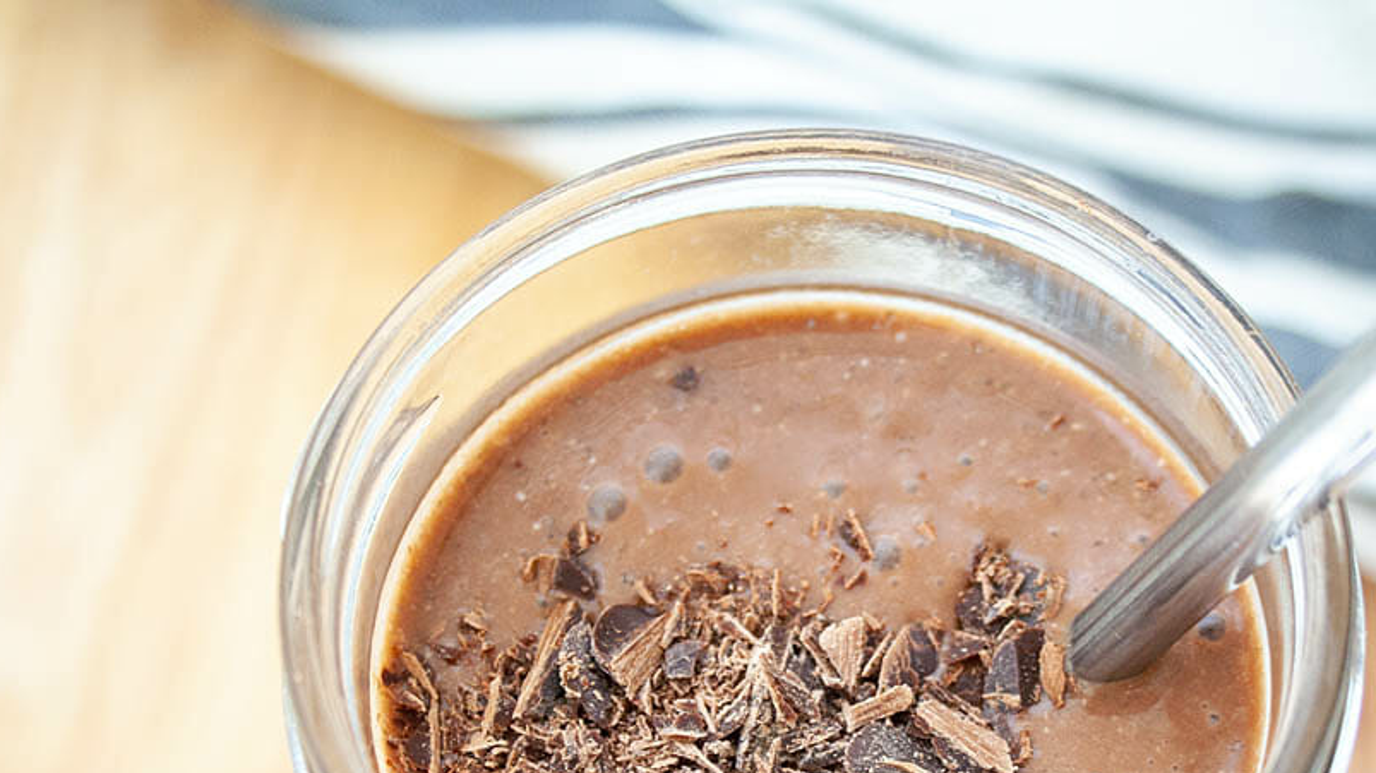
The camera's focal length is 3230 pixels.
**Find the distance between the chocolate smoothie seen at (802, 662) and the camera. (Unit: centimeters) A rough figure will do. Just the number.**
23

